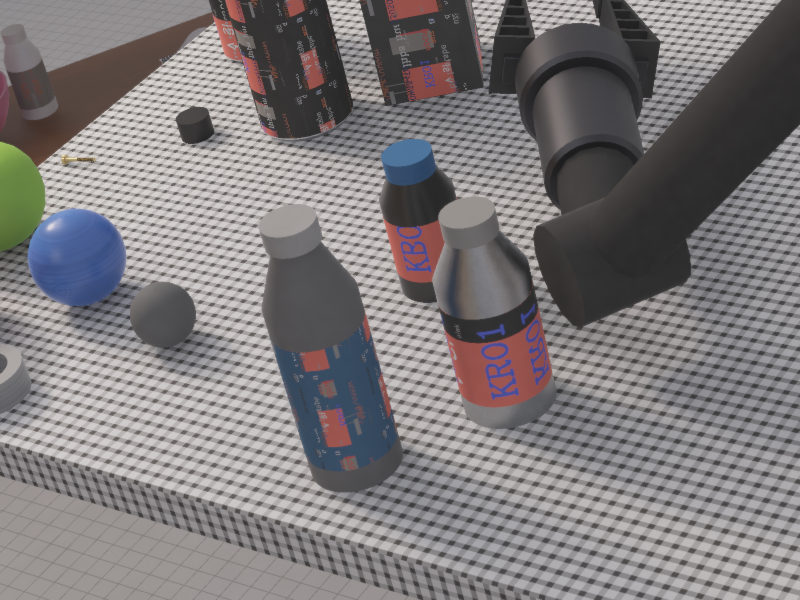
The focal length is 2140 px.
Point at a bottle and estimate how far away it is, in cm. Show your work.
Position in the image: (326, 356)
Edges: (277, 361), (371, 334)
Size in pixels = √((371 - 277)² + (361 - 334)²) = 98 px
Physical size ≈ 5.1 cm
Distance from the camera = focal length × physical size / size in pixels = 2140 × 5.1 / 98 = 111.4 cm
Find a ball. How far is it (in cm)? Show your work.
Position in the image: (162, 314)
Edges: (130, 315), (195, 315)
Size in pixels = 195 - 130 = 65 px
Physical size ≈ 3.9 cm
Distance from the camera = focal length × physical size / size in pixels = 2140 × 3.9 / 65 = 128.4 cm
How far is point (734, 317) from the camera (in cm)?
120.0
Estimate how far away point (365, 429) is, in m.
1.126
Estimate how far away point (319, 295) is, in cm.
108.2
